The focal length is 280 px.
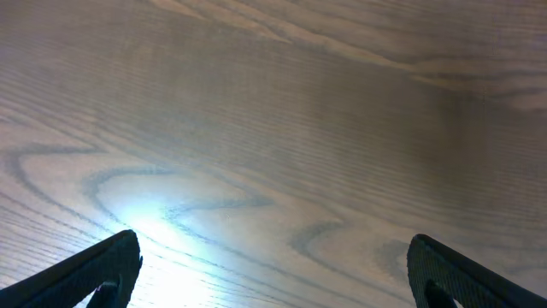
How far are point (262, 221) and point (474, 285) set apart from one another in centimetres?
24.2

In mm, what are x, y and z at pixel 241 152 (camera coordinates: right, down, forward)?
(-32, 0, 305)

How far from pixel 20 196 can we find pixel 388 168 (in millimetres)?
404

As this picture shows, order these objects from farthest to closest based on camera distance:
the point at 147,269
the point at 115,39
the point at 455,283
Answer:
1. the point at 115,39
2. the point at 147,269
3. the point at 455,283

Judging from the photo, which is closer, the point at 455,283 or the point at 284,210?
the point at 455,283

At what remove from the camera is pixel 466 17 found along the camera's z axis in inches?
12.64

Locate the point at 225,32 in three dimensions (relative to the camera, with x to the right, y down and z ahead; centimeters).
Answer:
(-5.3, -14.0, 32.1)

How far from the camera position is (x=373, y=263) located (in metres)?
0.291

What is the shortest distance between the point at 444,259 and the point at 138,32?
36.0 centimetres

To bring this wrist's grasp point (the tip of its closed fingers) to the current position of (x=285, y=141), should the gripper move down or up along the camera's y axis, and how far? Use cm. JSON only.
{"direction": "up", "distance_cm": 4.7}

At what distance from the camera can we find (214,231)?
29.5cm

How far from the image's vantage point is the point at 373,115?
30.9 centimetres

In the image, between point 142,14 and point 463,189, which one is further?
point 142,14

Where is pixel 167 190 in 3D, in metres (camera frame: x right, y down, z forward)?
(-0.112, 0.041, 0.301)

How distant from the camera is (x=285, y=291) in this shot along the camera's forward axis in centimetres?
28.8

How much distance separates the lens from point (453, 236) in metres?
0.293

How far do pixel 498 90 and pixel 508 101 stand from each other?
1.6cm

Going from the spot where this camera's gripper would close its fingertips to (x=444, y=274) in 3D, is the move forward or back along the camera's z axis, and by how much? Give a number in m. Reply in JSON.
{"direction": "back", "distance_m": 0.020}

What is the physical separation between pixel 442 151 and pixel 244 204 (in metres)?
0.224

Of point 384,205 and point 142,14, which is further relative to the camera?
point 142,14

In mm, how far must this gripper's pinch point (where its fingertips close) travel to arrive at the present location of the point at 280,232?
206

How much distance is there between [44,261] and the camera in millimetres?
293

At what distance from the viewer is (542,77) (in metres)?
0.313

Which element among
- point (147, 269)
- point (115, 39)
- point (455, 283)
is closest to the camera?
point (455, 283)

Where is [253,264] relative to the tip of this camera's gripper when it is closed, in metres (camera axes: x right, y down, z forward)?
(-0.018, 0.083, 0.197)

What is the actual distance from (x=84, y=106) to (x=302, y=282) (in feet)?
1.014

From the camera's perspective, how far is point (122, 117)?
31.0 cm
